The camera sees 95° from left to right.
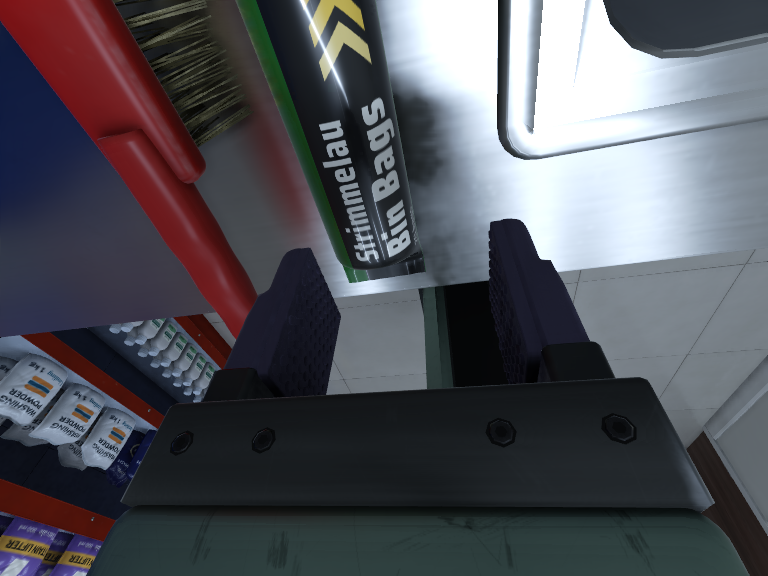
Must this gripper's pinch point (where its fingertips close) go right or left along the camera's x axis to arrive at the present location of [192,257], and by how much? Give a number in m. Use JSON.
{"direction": "left", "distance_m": 0.098}

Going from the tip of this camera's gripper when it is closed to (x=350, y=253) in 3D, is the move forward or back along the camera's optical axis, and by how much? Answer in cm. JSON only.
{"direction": "forward", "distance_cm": 5.4}

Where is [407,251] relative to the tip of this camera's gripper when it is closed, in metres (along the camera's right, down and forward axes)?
(0.005, -0.015, 0.060)

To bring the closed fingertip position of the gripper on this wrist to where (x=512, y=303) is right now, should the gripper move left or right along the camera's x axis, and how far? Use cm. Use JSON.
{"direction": "right", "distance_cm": 2.4}

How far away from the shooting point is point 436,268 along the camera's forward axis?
25.6 centimetres

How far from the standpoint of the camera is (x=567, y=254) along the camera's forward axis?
9.48 inches

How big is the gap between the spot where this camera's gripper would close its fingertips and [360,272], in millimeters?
101

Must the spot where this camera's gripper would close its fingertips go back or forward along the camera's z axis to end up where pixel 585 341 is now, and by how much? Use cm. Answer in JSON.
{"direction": "back", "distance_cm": 5.7}

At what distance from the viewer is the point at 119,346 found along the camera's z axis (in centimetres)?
166.2

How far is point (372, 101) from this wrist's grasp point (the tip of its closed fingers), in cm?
7.0

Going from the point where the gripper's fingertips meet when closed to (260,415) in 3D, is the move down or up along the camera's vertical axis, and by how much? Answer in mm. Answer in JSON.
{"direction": "down", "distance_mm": 30}

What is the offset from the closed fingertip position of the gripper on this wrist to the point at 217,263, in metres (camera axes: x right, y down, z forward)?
(-0.089, -0.007, 0.039)

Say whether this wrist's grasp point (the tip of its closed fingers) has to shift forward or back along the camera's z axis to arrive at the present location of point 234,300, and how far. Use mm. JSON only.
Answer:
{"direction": "forward", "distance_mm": 51}

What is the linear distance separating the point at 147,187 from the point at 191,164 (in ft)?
0.064

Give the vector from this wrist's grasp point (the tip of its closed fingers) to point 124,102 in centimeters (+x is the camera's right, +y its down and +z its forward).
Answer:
(-10.2, -6.3, -0.4)

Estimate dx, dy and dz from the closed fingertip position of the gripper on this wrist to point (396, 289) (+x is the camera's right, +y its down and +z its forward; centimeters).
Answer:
(0.2, 0.6, 14.2)

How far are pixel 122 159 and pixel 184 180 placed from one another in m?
0.022

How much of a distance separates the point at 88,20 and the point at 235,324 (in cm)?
13.5

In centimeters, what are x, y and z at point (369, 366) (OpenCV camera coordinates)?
(-8.2, 44.3, 197.9)

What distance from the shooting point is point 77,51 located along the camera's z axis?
0.383 ft
